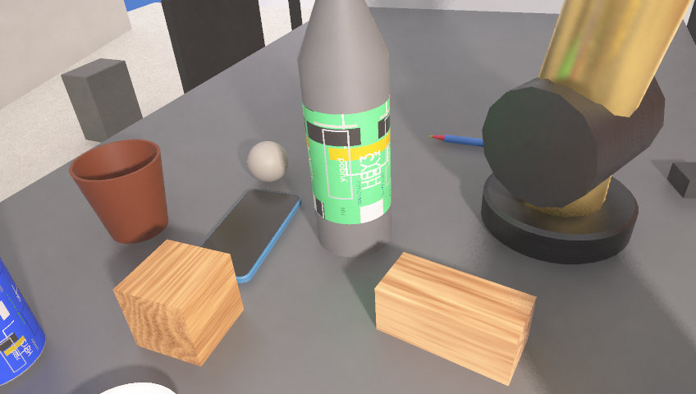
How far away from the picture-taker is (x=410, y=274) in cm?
39.2

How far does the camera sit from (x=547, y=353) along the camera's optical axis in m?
0.377

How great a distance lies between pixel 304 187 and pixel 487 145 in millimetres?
227

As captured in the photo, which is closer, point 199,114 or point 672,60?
point 199,114

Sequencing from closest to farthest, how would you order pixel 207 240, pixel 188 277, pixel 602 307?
pixel 188 277, pixel 602 307, pixel 207 240

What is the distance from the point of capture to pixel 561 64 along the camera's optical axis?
395mm

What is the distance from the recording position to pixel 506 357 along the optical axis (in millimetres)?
342

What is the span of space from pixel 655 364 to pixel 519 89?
23.2 cm

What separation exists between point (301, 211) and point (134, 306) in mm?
220

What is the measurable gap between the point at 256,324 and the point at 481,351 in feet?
0.602

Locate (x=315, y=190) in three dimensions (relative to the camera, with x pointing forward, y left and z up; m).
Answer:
(0.463, 0.030, 0.006)

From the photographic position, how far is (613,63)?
1.211ft

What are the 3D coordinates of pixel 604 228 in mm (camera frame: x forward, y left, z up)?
(442, -228, -28)

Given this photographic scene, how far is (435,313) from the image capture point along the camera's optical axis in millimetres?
359

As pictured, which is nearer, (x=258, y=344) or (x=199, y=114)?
(x=258, y=344)

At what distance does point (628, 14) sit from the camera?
347 mm

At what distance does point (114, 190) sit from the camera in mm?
474
